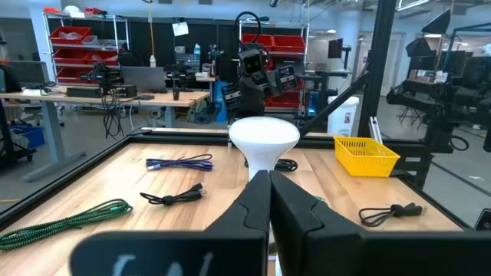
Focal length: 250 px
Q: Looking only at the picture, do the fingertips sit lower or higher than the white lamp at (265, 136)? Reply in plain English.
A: In the picture, the fingertips appear lower than the white lamp at (265, 136).
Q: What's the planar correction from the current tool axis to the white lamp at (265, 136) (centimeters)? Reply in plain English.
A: Move 1 centimeter to the right and 5 centimeters down.
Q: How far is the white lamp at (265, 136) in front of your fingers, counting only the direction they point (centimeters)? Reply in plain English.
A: Estimated 19 centimeters.
